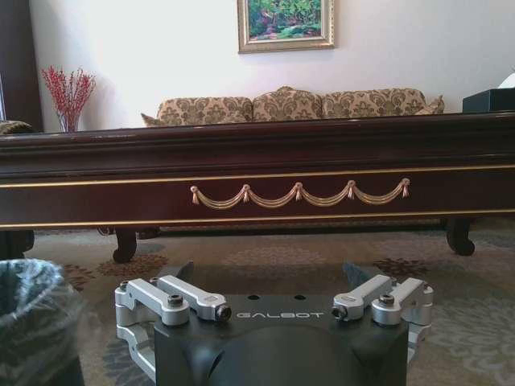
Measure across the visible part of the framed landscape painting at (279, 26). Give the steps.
Physical size ≈ 77.7 cm
Edges: (238, 26), (333, 26)
Size in pixels = 333 - 238 = 95 px
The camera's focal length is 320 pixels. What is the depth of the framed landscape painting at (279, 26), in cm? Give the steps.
Depth = focal length · physical size / size in pixels = 320 · 77.7 / 95 = 261.7 cm
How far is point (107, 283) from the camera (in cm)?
117.6
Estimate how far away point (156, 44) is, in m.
2.67
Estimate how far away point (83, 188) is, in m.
0.68
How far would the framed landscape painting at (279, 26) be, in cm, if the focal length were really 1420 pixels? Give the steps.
Depth = focal length · physical size / size in pixels = 1420 · 77.7 / 95 = 1161.4 cm
